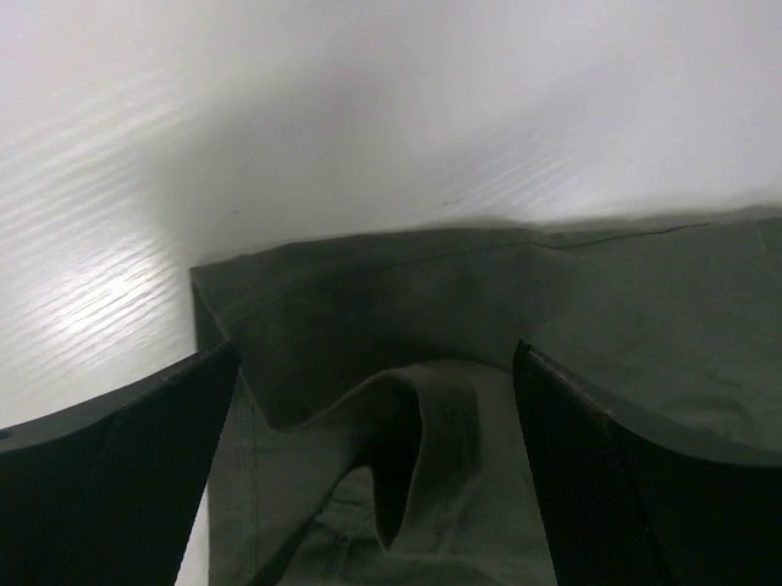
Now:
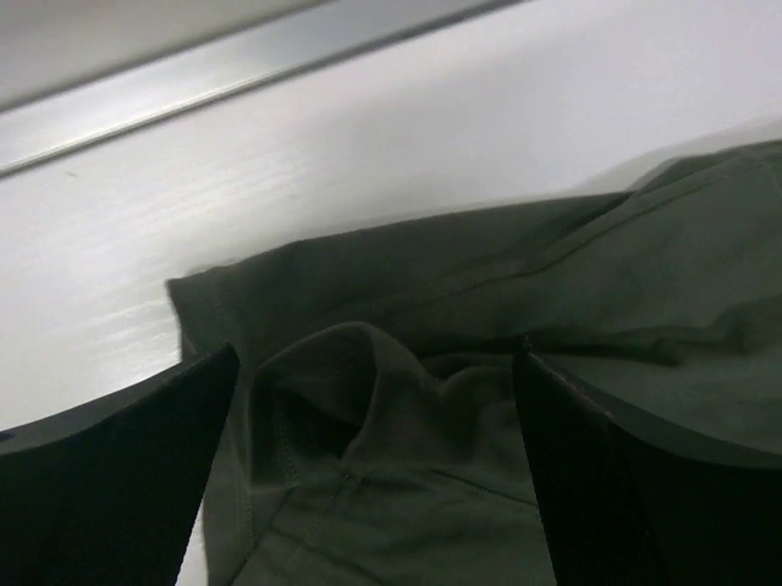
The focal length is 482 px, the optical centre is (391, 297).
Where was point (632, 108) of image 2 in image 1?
out of view
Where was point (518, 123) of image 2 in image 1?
out of view
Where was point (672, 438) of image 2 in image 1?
on the gripper
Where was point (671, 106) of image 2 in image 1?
out of view
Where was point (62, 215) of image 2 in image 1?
out of view
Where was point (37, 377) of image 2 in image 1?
out of view
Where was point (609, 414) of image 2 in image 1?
on the gripper
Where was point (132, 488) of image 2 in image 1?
on the gripper
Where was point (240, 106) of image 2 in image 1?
out of view
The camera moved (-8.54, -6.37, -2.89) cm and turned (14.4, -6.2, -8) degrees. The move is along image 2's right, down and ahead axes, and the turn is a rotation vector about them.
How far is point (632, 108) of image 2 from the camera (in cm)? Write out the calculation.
Same point in image 1: out of view, so can't triangulate
Estimated depth ≈ 19.8 cm
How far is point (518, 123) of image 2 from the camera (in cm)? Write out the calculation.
Same point in image 1: out of view, so can't triangulate
Estimated depth ≈ 19.3 cm
